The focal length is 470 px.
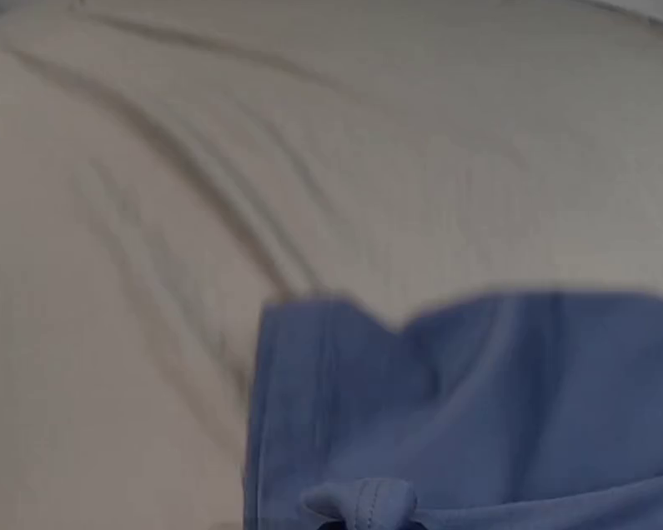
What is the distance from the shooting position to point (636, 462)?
0.150m

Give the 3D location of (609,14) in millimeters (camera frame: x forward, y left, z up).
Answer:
(969, -680, 660)

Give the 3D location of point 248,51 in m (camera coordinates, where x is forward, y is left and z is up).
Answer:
(0.491, 0.094, 0.237)

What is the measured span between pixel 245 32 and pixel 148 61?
13.6cm

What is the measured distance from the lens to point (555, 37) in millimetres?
653

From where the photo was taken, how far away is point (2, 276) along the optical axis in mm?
229

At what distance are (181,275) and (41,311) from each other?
0.075 m

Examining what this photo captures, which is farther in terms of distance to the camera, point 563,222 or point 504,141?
point 504,141

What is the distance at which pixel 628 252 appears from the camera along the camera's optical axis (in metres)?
0.255

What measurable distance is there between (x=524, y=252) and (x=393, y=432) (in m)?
0.136

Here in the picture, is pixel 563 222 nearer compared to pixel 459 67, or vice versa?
pixel 563 222

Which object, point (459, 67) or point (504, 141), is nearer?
point (504, 141)

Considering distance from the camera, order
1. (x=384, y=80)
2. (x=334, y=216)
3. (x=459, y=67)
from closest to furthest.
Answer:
(x=334, y=216) < (x=384, y=80) < (x=459, y=67)

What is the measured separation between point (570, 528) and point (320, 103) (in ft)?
1.144

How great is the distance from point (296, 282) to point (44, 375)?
0.408 feet

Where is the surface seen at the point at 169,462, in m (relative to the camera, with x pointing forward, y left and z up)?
(0.157, 0.060, -0.070)

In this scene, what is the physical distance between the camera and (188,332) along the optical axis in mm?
201

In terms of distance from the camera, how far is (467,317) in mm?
207

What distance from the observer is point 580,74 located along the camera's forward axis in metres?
0.511

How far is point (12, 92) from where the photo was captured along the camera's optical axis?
0.451 meters

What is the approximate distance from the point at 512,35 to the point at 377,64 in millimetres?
296

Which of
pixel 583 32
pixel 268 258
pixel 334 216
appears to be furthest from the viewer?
pixel 583 32

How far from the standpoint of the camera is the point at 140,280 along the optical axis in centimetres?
22.5
